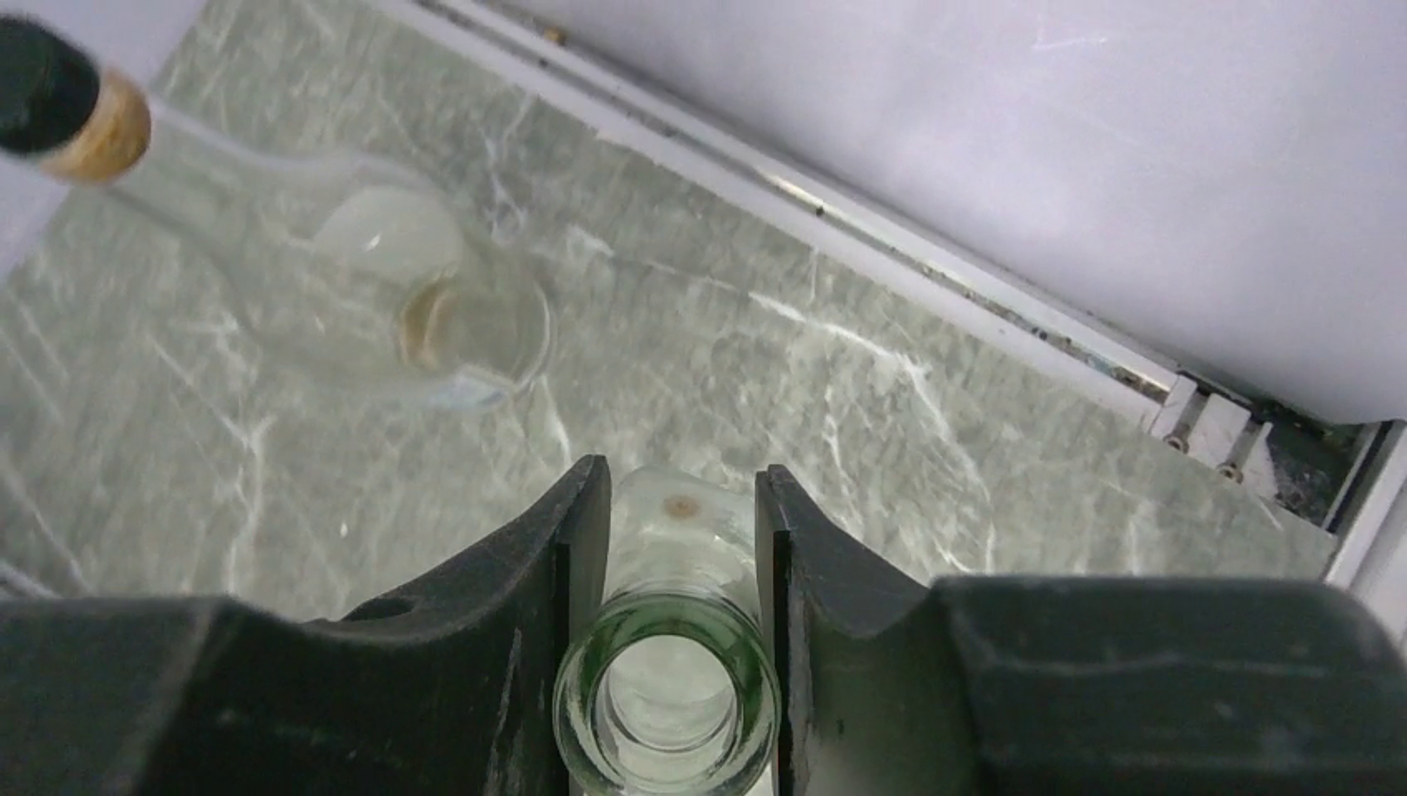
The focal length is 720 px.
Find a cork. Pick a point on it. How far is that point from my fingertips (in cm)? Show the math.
Where the fingertips would meet: at (688, 485), depth ≈ 14.9 cm
Cork: at (105, 150), depth ≈ 16.2 cm
Forward = object depth − fingertip depth = 16.2 − 14.9 = 1.3 cm
Right of the fingertips ≈ -13.3 cm
Down from the fingertips ≈ -7.4 cm
Total distance = √(forward² + right² + down²) = √(1.3² + (-13.3)² + (-7.4)²) = 15.3 cm
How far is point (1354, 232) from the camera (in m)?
0.256
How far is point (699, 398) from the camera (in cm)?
38.3
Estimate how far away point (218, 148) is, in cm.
42.5
